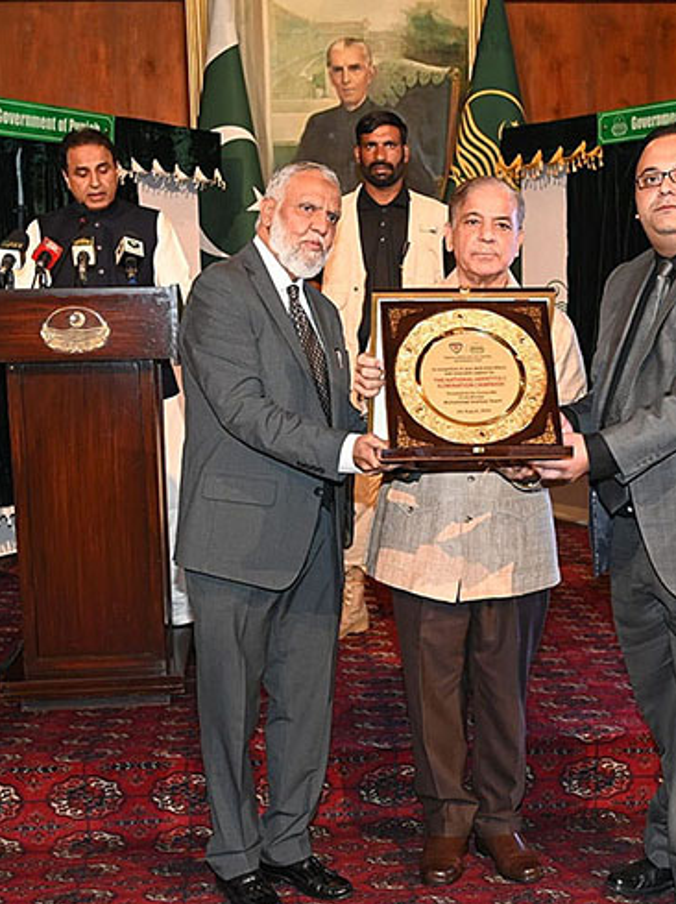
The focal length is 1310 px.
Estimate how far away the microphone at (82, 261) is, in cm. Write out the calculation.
Edge pixels: (81, 237), (86, 286)
Actual size across the line of sight ≈ 15.4 cm
Size in the image = sqrt((86 - 81)^2 + (286 - 237)^2) = 49 px
Depth = focal length * actual size / size in the image = 1310 * 15.4 / 49 = 411.7 cm
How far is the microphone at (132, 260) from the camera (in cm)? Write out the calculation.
Edge pixels: (138, 239), (127, 284)
Actual size across the line of sight ≈ 14.7 cm
Size in the image = sqrt((138 - 127)^2 + (284 - 239)^2) = 46 px
Depth = focal length * actual size / size in the image = 1310 * 14.7 / 46 = 418.6 cm
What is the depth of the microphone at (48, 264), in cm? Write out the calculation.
Edge pixels: (51, 239), (33, 288)
Actual size across the line of sight ≈ 15.8 cm
Size in the image = sqrt((51 - 33)^2 + (288 - 239)^2) = 52 px
Depth = focal length * actual size / size in the image = 1310 * 15.8 / 52 = 398.0 cm
